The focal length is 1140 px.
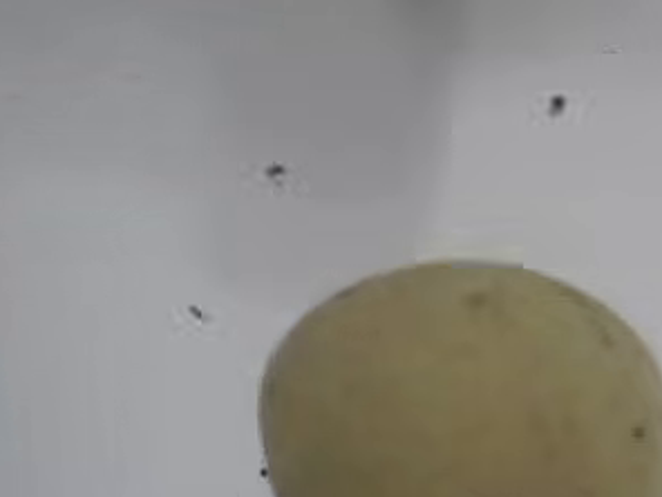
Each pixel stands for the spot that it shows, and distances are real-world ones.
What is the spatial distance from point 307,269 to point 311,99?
29 mm

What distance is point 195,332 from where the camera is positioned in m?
0.202

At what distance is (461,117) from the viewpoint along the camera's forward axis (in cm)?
18.3

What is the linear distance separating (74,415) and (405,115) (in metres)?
0.081

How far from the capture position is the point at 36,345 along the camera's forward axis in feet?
0.677

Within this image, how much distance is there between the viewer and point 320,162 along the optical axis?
0.188 meters

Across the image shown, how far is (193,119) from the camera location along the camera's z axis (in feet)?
0.620

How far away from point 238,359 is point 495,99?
0.064 meters

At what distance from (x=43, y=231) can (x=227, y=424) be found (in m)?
0.045

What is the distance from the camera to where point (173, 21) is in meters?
0.184

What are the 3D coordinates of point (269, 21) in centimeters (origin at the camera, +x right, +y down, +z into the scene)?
(-0.9, -3.5, 18.2)

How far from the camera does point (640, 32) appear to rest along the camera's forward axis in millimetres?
175

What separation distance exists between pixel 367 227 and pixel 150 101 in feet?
0.131

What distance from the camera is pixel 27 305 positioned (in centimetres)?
20.4

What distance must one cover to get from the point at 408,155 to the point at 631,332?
0.048 m

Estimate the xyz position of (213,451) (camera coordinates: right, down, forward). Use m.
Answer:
(-0.021, 0.036, 0.209)

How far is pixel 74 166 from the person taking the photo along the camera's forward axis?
0.195 meters

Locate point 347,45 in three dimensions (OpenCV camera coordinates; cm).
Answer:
(0.3, -3.2, 18.1)
